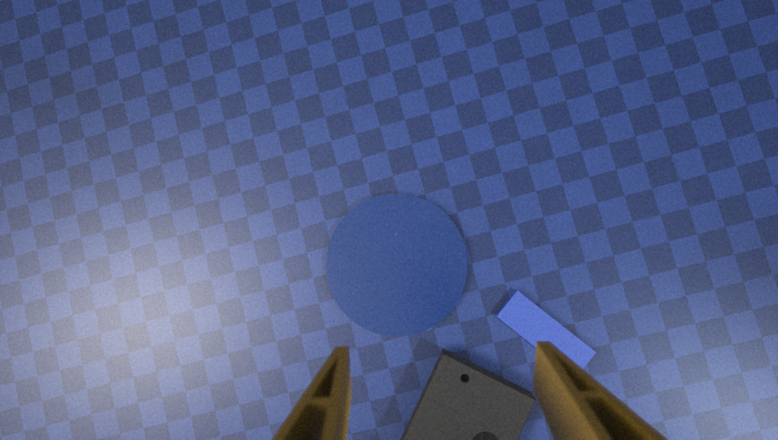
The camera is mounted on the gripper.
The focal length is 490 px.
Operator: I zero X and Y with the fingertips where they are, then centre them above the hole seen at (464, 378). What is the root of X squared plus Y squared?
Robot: Approx. 5.6 cm
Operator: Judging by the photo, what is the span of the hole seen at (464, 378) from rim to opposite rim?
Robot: Approx. 0.6 cm
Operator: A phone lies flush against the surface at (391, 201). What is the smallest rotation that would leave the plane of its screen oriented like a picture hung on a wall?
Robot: Approx. 90 degrees
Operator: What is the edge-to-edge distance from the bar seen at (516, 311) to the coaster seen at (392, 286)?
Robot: Approx. 2.8 cm
